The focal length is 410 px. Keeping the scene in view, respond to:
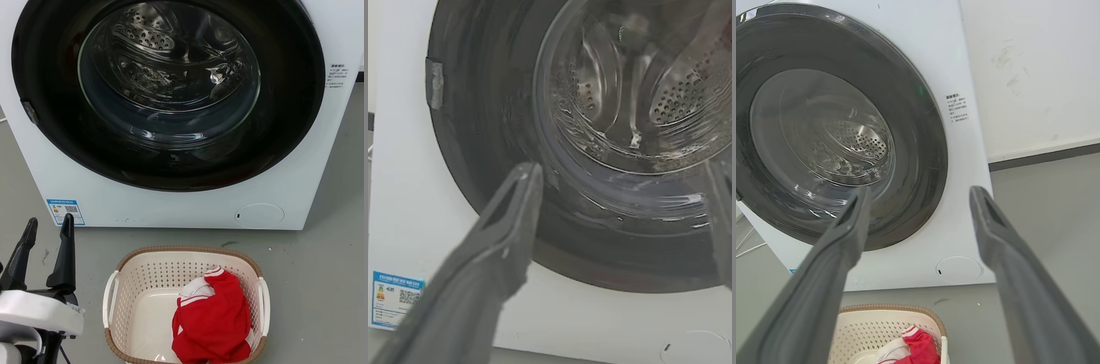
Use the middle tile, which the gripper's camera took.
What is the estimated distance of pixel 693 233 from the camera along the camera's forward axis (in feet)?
1.63

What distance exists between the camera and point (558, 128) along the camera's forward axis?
1.635 feet

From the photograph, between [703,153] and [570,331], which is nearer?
[703,153]

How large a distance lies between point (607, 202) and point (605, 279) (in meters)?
0.10

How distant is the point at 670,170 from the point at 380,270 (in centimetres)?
40.4

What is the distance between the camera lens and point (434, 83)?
16.01 inches

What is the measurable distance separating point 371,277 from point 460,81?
33.1 centimetres

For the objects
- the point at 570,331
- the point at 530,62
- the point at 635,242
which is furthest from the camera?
the point at 570,331

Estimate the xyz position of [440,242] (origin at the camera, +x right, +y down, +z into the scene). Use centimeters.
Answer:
(-13.5, 7.6, 56.0)

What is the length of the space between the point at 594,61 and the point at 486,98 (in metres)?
0.13

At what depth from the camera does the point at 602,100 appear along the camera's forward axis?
49.2cm

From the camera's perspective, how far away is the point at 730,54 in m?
0.43

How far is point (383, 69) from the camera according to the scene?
44.6cm

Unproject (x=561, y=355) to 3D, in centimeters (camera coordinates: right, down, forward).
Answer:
(1.8, 27.1, 67.1)

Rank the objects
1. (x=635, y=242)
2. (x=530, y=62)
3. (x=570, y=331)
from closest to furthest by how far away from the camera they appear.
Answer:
1. (x=530, y=62)
2. (x=635, y=242)
3. (x=570, y=331)

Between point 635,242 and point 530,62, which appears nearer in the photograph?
point 530,62

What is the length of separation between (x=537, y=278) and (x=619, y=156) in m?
0.20

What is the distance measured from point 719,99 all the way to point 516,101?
9.63 inches

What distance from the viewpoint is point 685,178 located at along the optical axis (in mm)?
537

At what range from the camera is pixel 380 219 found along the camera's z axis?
550 mm

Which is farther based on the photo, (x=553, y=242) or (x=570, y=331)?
(x=570, y=331)

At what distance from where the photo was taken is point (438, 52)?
39.8 cm

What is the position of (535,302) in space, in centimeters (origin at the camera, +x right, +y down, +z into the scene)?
(-1.8, 16.9, 60.8)
